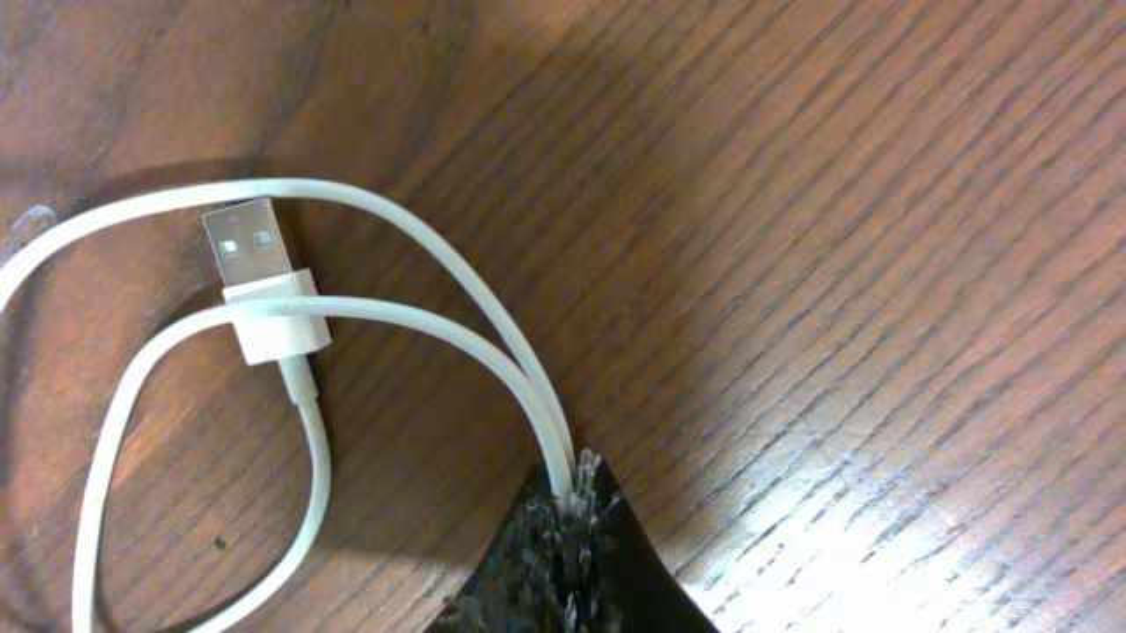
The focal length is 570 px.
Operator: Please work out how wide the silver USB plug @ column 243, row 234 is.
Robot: 1.2 cm
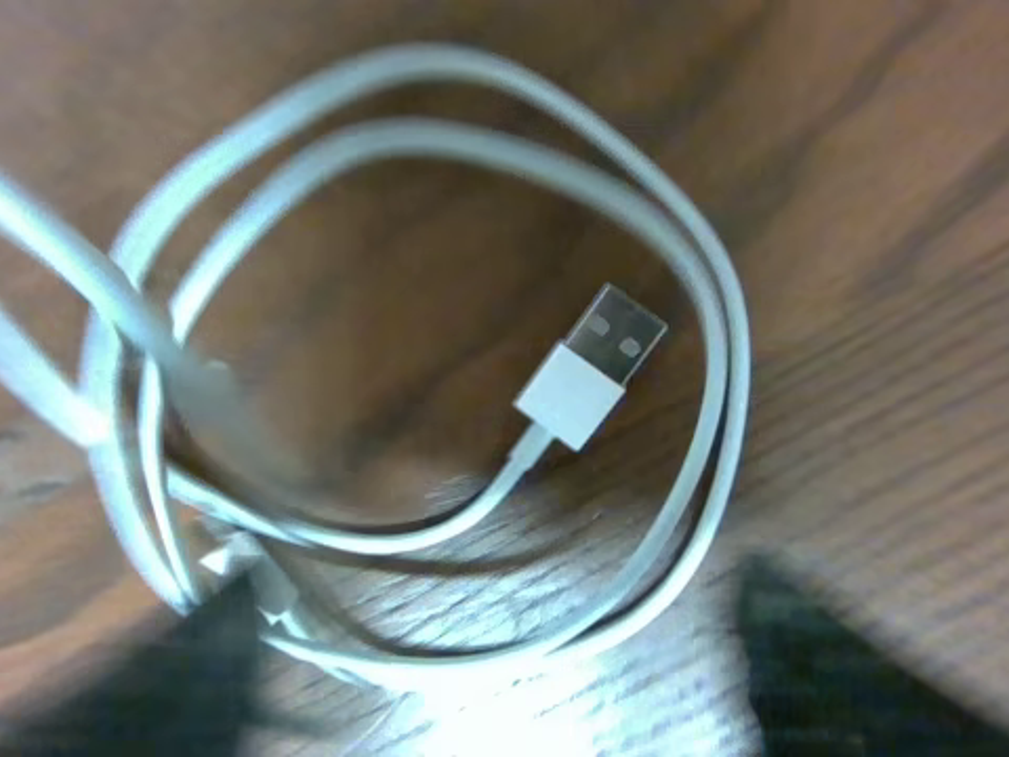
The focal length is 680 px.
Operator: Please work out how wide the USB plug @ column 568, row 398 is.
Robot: 1.3 cm
